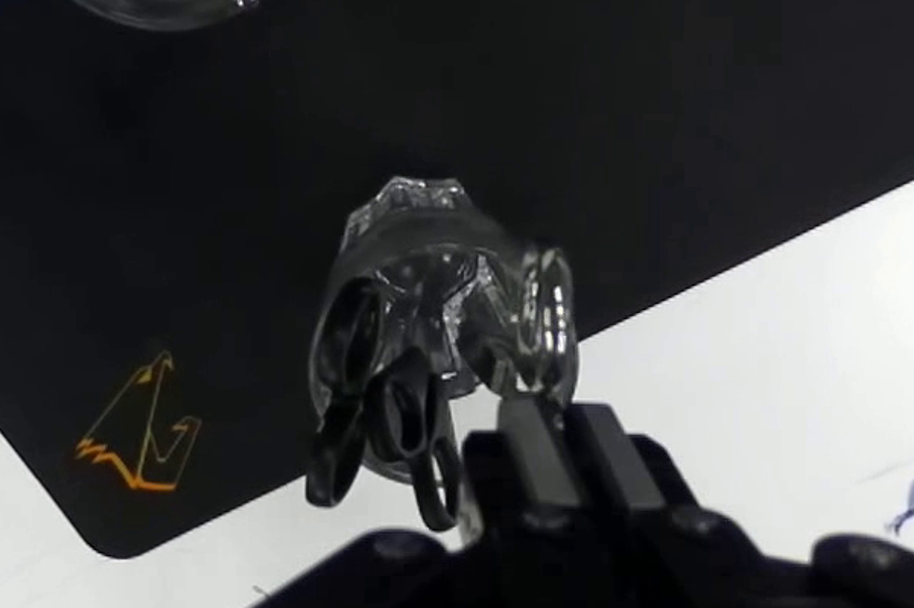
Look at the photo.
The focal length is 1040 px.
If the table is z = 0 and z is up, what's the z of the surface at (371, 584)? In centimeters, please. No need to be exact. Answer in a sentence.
Relative to the table, the height of the surface at (371, 584) is 30 centimeters.
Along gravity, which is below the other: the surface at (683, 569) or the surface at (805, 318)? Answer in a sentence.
Of the surface at (683, 569) and the surface at (805, 318), the surface at (805, 318) is lower.
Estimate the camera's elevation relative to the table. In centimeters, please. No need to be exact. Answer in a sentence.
The camera is 39 centimeters above the table.
